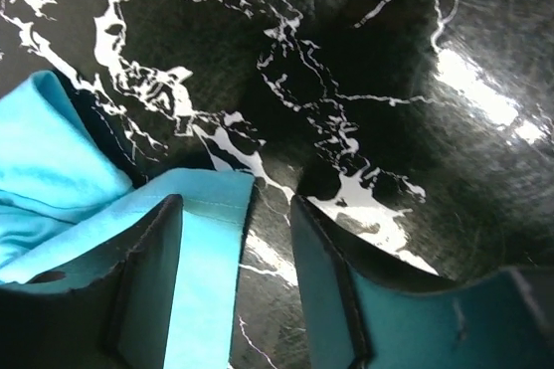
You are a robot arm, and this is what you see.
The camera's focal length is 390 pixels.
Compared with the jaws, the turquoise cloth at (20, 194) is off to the left.
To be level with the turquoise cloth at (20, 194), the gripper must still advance 0.028 metres.
